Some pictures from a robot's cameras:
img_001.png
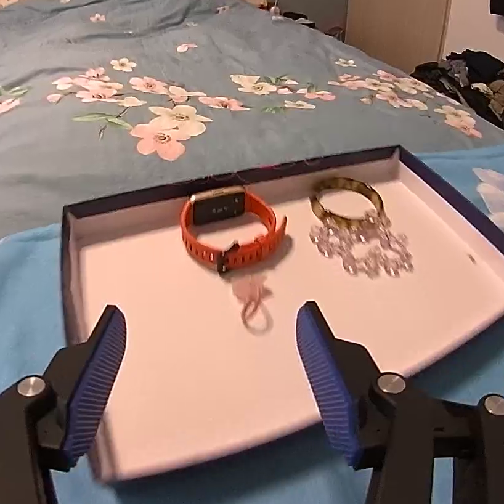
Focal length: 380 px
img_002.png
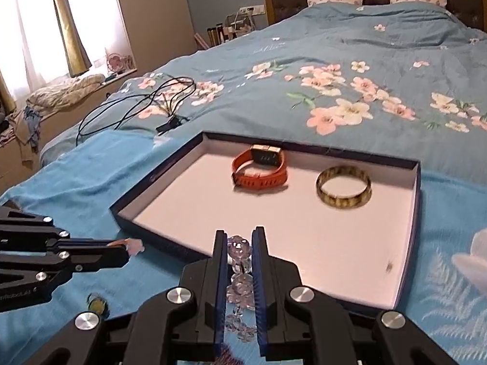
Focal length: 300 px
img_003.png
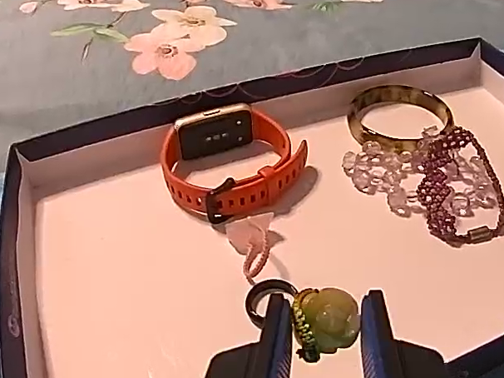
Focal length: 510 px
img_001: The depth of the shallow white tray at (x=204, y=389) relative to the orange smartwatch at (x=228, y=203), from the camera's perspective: closer.
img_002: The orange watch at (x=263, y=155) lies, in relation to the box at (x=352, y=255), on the left side of it in the image.
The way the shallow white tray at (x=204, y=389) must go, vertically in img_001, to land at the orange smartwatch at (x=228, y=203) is up.
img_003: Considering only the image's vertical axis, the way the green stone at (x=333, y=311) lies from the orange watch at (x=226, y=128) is down.
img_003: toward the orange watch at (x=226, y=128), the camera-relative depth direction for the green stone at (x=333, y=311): farther
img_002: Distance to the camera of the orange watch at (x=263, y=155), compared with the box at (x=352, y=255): farther.
